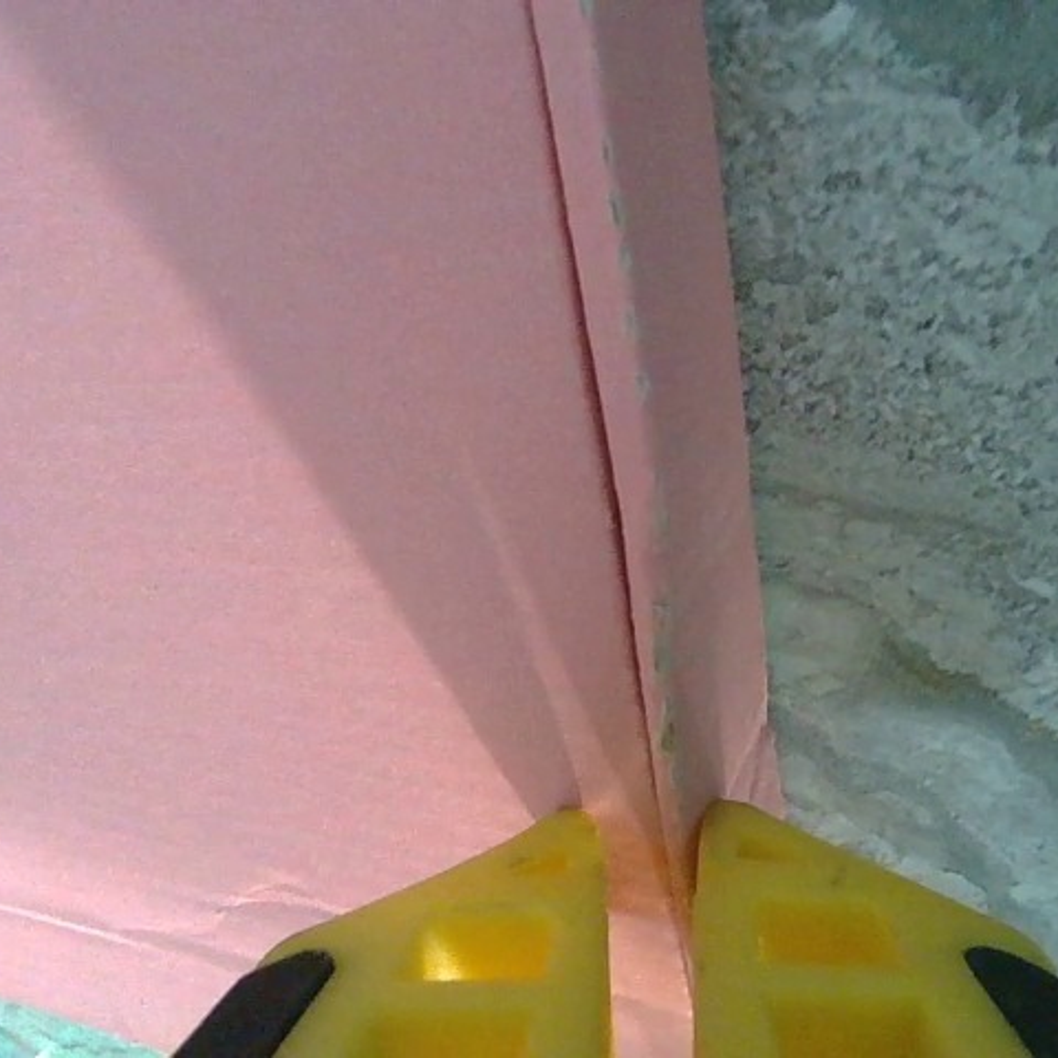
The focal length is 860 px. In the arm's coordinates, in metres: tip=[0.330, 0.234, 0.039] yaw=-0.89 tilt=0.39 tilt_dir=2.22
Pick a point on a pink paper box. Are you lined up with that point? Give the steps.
Pink paper box: at (342, 523)
Going straight down, the gripper lands at: (647, 855)
Offset right in the image ≈ -0.042 m
Offset up in the image ≈ 0.030 m
Image right, in the arm's axes = (cos(yaw), sin(yaw)) = (cos(-0.89), sin(-0.89)) = (0.629, -0.777)
Image up, in the arm's axes = (-sin(yaw), cos(yaw)) = (0.777, 0.629)
Move = offset right · image right + offset up · image up = -0.042 · (0.629, -0.777) + 0.030 · (0.777, 0.629) = (-0.003, 0.052) m
New position = tip + move = (0.330, 0.234) + (-0.003, 0.052) = (0.327, 0.286) m
Distance to move = √((-0.003)² + 0.052²) = 0.052 m
Lined up (within 0.02 m)? 0.052 ≥ 0.02, so no
